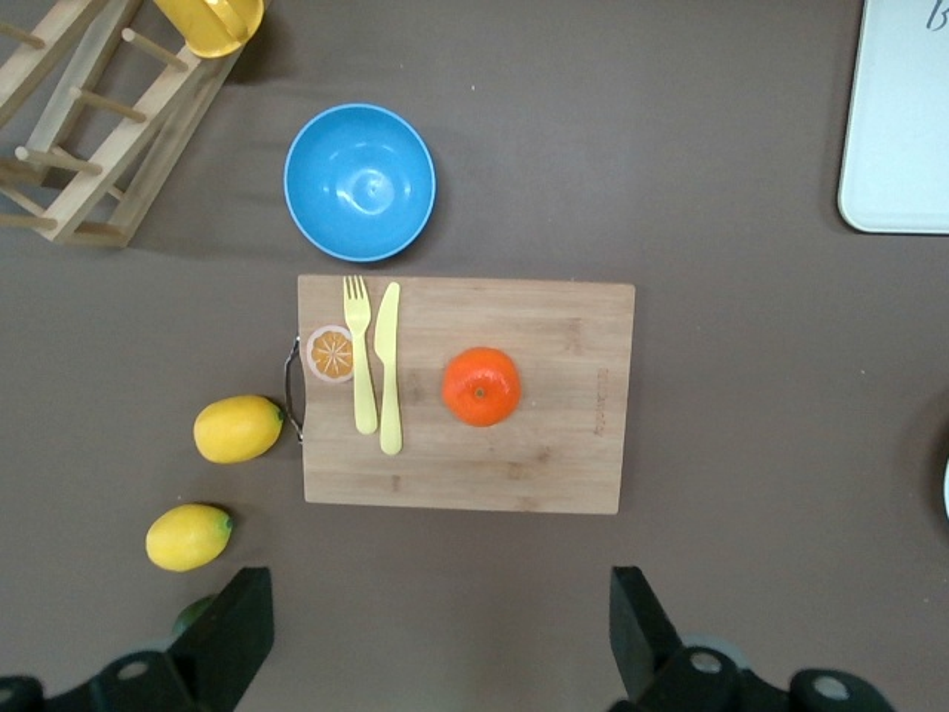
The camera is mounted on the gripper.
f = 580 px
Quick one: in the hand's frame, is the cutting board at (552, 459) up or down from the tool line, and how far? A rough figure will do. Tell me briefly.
It's 7 centimeters down.
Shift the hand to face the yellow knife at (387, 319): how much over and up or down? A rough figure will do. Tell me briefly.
8 centimeters left and 7 centimeters up.
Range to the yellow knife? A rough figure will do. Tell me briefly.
56 centimeters from the camera.
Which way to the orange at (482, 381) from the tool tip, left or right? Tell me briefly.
Pretty sure it's right.
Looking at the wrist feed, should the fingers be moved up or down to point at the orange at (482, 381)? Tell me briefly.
Direction: up.
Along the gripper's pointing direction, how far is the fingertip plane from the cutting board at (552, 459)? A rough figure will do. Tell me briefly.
About 42 centimeters, forward only.
